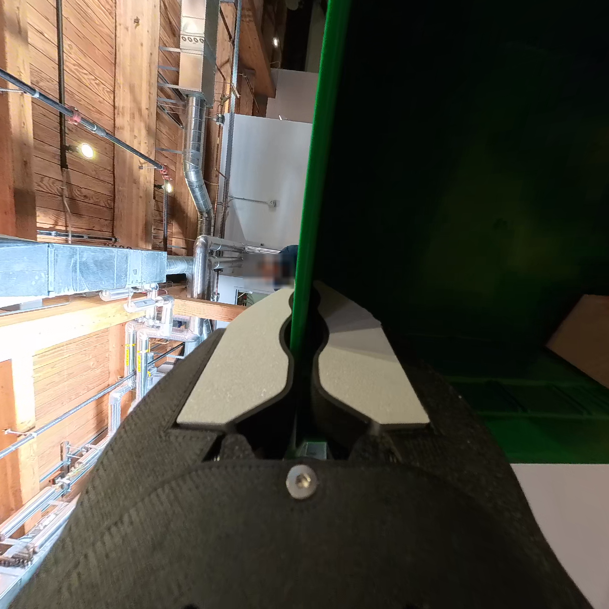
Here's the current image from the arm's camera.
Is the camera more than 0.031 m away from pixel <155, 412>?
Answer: Yes.
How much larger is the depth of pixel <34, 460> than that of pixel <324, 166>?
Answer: Pixel <34, 460> sits 2.02 m further back.
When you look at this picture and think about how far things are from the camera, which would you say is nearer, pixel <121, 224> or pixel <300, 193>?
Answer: Pixel <121, 224> sits closer.
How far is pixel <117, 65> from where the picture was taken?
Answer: Pixel <117, 65> sits about 2.59 m away.
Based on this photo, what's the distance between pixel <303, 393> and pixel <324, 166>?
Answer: Just about 0.08 m.
